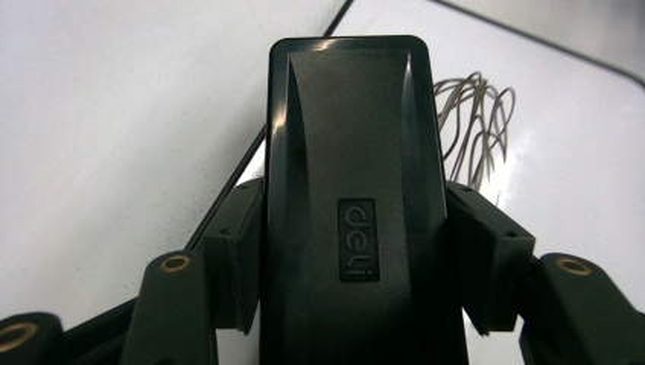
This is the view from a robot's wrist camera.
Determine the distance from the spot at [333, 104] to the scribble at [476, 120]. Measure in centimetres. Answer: 9.3
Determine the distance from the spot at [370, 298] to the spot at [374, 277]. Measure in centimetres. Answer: 0.5
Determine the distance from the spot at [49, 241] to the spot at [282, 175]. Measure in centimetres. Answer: 10.3
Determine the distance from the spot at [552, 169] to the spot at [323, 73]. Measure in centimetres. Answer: 11.6
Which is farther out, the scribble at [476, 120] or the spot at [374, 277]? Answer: scribble at [476, 120]
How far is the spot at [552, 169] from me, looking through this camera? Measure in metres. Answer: 0.143
